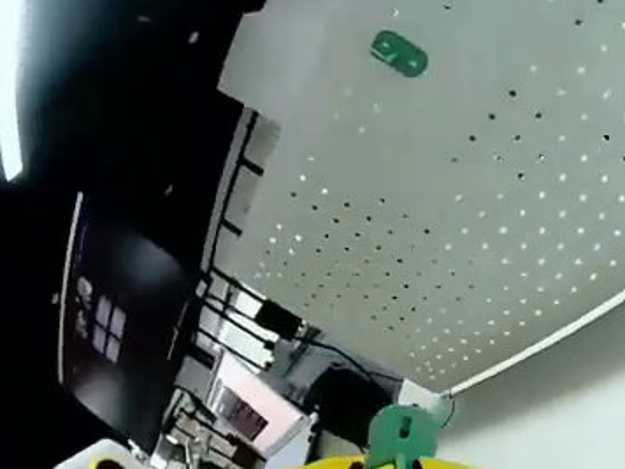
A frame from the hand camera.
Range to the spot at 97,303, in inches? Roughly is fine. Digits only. 28
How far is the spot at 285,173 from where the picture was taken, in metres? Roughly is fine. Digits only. 0.37
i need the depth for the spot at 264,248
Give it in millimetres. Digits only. 457
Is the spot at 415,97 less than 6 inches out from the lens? No.
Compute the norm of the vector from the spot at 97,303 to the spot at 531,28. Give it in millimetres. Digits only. 852
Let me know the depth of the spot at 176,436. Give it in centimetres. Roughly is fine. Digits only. 454
